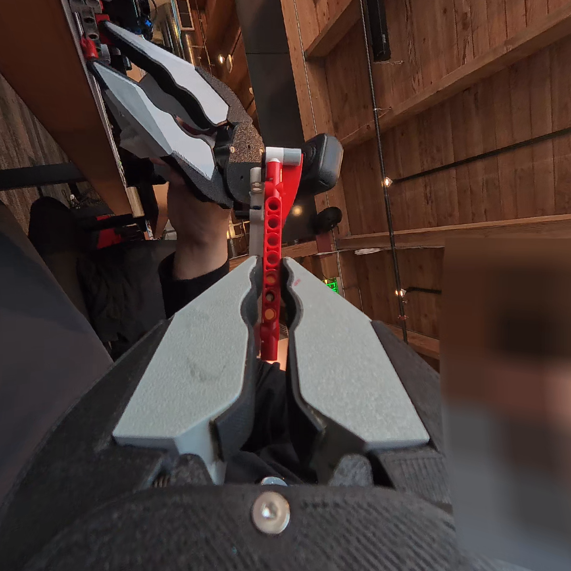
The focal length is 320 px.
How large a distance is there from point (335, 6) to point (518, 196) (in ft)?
10.630

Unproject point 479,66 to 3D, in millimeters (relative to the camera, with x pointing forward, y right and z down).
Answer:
(2388, 1388, -1563)

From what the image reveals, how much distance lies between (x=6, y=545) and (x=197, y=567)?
0.103ft

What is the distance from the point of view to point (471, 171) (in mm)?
2933

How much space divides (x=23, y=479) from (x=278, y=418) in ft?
1.184

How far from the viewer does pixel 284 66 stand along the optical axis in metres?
4.220

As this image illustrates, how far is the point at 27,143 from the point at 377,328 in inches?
121.80

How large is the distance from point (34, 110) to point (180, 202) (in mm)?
152

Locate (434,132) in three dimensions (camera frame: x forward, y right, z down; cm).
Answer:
(317.9, 142.5, -146.6)

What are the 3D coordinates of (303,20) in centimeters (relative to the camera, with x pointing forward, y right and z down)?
(425.1, 21.7, -345.2)

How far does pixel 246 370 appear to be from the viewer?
0.078m

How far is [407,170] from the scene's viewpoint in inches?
140.17

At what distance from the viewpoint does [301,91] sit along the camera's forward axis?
4.298 m

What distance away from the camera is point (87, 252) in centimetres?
113.1

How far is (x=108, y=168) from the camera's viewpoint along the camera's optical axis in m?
0.287

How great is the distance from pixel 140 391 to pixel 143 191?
0.506 metres

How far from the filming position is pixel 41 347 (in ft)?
0.871

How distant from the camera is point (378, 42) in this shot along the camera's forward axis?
300.1 centimetres
